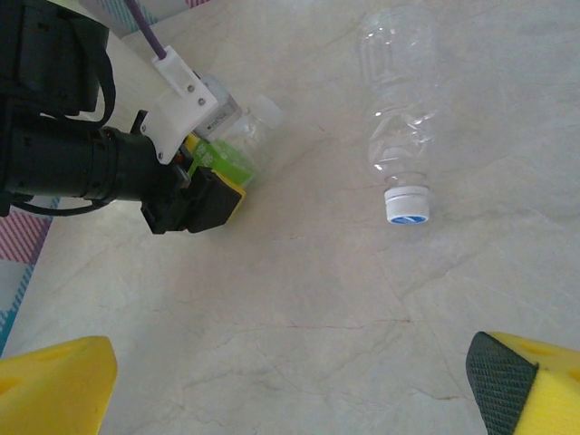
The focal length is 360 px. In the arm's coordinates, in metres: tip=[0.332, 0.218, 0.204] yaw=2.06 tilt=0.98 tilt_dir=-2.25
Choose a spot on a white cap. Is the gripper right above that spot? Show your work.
White cap: at (408, 203)
Where the gripper would land: (433, 363)
Error right in the picture ≈ 0.007 m (as if seen from straight overhead; perspective puts the point's pixel left of the landing spot)
Error up in the picture ≈ 0.105 m
Picture right, in the arm's axes = (cos(yaw), sin(yaw)) = (cos(2.06), sin(2.06)) = (-0.470, 0.883)
Picture up, in the arm's axes = (-sin(yaw), cos(yaw)) = (-0.883, -0.470)
Move = error right × picture right + error up × picture up = 0.007 × (-0.470, 0.883) + 0.105 × (-0.883, -0.470) = (-0.096, -0.043) m
New position = tip + move = (0.332, 0.218) + (-0.096, -0.043) = (0.236, 0.175) m
Distance to move = √((-0.096)² + (-0.043)²) = 0.105 m
Lined up (within 0.02 m)? 0.105 ≥ 0.02, so no
